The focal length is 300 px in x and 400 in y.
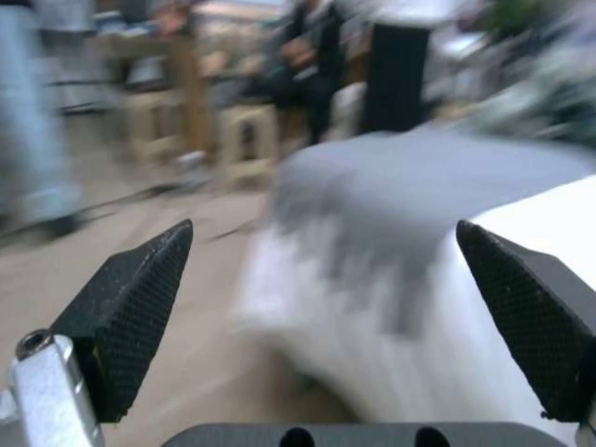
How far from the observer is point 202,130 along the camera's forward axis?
2178 millimetres

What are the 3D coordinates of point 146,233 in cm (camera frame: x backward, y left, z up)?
(-166.0, 83.3, -3.1)

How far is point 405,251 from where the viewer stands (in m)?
0.363

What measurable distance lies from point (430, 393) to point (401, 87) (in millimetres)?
998

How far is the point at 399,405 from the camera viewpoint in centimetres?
36.6

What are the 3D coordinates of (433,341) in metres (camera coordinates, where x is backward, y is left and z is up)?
(-0.326, -0.146, -0.094)

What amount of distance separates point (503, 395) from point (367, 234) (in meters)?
0.197

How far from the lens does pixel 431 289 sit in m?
0.329

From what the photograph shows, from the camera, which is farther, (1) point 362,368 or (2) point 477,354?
(1) point 362,368

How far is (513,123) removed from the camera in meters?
0.785

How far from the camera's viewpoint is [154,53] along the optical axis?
2.295 metres

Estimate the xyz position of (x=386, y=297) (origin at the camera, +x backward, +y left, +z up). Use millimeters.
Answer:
(-375, -110, -67)

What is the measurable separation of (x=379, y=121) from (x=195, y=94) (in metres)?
1.443

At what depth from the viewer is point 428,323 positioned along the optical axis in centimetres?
33.1

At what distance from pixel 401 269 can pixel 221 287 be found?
1.037 metres

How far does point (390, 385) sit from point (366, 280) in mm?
100

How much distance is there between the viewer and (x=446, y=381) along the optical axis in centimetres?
31.4

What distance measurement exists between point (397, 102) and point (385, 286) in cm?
91.8

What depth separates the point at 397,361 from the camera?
0.362m
